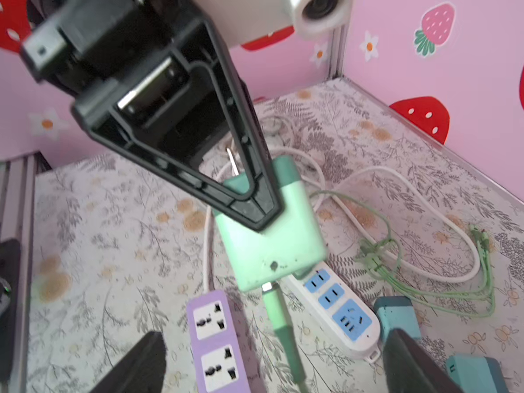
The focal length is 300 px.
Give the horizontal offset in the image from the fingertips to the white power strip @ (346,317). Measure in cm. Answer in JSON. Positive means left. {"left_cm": -8.1}
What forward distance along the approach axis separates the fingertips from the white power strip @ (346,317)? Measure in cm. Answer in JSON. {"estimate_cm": 18.2}
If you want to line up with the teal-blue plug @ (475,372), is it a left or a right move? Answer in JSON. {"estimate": "right"}
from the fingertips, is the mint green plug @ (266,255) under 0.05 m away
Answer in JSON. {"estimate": true}
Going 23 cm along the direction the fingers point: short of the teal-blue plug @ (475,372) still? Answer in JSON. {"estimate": false}
